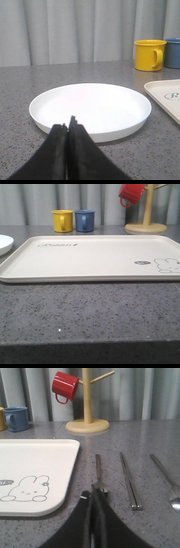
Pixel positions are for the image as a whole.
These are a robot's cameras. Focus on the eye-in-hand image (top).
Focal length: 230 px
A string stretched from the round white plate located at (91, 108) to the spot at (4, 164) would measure 7 in.
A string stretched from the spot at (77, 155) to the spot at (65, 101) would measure 13 in.
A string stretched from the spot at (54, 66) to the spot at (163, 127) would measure 16 in.
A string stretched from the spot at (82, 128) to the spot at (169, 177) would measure 7 in.
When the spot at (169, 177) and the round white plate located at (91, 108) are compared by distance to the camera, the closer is the spot at (169, 177).
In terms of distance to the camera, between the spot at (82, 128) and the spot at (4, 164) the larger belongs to the spot at (4, 164).
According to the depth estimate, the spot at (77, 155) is 3 in from the camera.
